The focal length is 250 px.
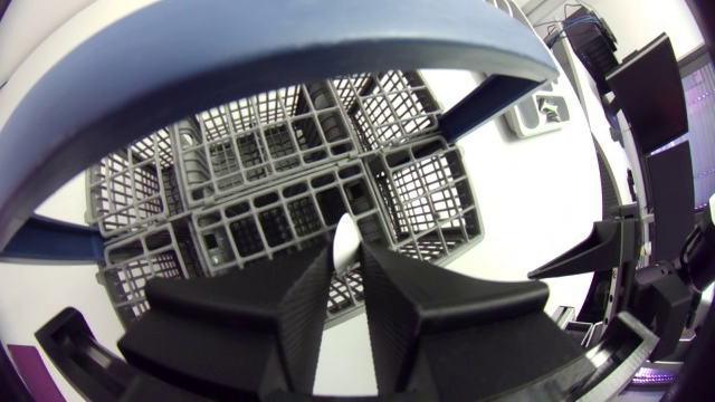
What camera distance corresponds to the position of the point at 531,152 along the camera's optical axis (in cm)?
35.7

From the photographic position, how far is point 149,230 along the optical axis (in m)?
0.090

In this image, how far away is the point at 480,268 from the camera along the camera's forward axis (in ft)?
0.908

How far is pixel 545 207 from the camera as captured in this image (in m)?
0.343

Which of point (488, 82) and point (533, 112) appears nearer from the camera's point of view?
point (488, 82)

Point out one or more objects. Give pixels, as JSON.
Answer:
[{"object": "white cutlery handle", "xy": [348, 237]}]

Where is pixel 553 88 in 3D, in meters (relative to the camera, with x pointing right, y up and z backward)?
(0.444, 0.201, -0.382)

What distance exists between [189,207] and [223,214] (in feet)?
0.058

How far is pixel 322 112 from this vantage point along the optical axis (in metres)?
0.129

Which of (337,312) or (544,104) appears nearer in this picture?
(337,312)

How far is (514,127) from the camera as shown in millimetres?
328

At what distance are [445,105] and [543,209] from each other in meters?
0.257

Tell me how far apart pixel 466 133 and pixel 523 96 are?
5.0 cm

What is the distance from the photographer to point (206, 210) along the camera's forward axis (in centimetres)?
10.2

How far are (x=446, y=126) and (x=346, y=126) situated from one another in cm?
6.3

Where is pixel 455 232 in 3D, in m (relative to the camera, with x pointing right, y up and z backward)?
(0.073, -0.034, -0.158)

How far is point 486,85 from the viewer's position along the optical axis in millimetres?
104

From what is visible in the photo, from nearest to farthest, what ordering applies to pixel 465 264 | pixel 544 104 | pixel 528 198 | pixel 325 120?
pixel 325 120 < pixel 465 264 < pixel 528 198 < pixel 544 104
